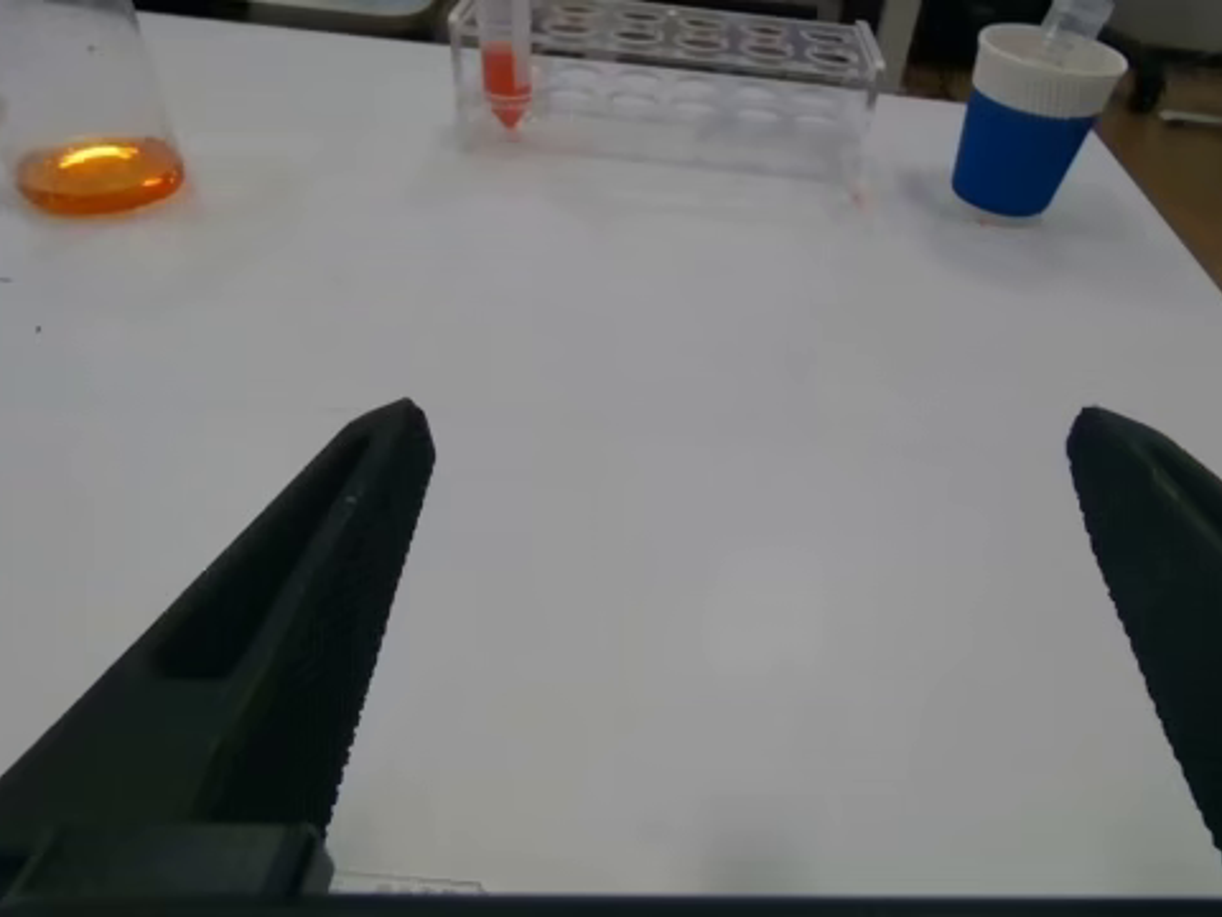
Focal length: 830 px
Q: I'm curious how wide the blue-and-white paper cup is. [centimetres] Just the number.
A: 6.4
